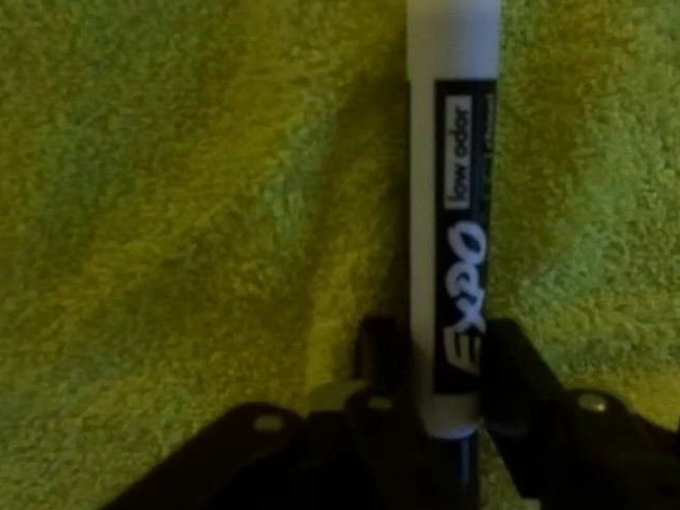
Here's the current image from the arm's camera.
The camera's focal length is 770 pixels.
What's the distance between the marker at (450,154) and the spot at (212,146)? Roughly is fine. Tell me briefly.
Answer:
I'd say 52mm.
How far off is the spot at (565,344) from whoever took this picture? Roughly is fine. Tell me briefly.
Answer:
About 176mm from the camera.
